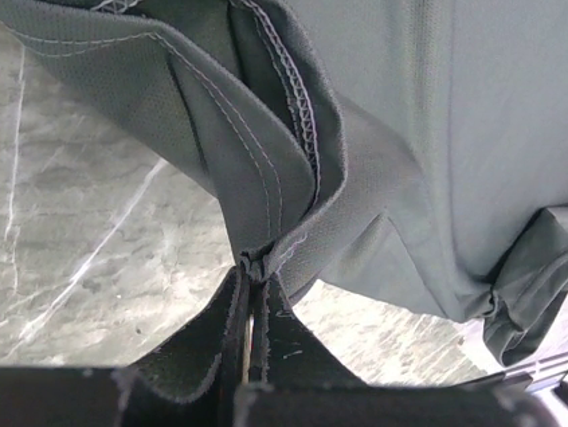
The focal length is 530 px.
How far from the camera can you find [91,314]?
207 millimetres

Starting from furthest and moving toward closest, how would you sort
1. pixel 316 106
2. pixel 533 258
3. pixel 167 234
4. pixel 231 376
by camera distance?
pixel 533 258 > pixel 167 234 > pixel 316 106 > pixel 231 376

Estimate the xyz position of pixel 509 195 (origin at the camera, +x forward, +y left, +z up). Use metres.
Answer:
(0.340, -0.146, 0.012)

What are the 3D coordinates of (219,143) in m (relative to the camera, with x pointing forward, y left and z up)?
(0.162, 0.020, 0.022)

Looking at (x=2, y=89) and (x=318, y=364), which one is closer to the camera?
(x=318, y=364)

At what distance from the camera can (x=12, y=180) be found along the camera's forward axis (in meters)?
0.158

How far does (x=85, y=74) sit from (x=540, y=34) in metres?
0.217

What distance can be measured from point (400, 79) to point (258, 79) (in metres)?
0.084

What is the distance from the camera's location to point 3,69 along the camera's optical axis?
0.453ft

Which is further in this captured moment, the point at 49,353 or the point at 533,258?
the point at 533,258

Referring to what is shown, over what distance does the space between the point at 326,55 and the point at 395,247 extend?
0.134 m

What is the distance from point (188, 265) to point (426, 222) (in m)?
0.138

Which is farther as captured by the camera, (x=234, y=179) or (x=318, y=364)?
(x=234, y=179)

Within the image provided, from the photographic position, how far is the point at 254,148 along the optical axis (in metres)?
0.158

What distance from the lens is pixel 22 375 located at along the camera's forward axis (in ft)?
0.110

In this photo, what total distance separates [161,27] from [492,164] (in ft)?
0.748

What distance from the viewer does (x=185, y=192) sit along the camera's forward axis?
0.646ft

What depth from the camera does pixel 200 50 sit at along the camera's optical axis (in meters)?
0.142

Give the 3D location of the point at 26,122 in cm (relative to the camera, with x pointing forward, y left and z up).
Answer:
(15.0, 7.4, 2.6)

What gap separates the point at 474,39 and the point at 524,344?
287 millimetres

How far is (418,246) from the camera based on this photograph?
304 millimetres

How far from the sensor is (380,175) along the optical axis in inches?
9.02

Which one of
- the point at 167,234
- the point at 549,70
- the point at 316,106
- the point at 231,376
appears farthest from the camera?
the point at 549,70
